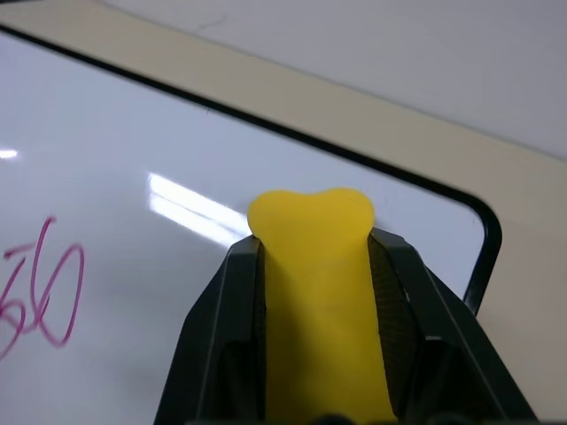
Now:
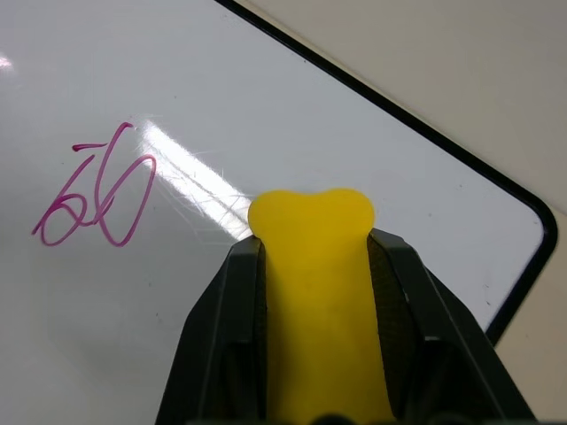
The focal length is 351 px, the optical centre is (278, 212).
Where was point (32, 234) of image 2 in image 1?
out of view
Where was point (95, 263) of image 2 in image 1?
[46, 364]
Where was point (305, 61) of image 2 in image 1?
[209, 111]
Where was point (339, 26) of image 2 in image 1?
[238, 65]
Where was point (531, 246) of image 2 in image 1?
[474, 243]
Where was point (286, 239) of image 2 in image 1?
moved
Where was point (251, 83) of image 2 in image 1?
[161, 147]
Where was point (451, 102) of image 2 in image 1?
[363, 111]
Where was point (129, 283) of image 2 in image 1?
[81, 377]
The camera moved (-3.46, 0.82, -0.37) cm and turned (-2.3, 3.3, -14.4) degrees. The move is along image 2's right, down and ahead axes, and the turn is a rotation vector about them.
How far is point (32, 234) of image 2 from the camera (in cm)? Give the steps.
Match in image 1: out of view, so can't triangulate
Depth by eye ≈ 12.7 cm
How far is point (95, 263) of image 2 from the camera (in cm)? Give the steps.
Match in image 1: (46, 364)
Lens distortion: small
Corrected for the turn = (46, 364) rotated by (2.3, -3.3, 14.4) degrees = (-11, 287)
Disparity in x = -11 − 95 = -106 px
Pixels from centre = -11 − 278 = -289 px
Depth = (focal length × move right − pixels from centre × move ahead) ÷ disparity = (351 × (-3.46) − (-289) × (-0.37)) ÷ (-106) = (-1214.46 − 106.93) ÷ (-106) = -1321.39 ÷ (-106) = 12.5 cm
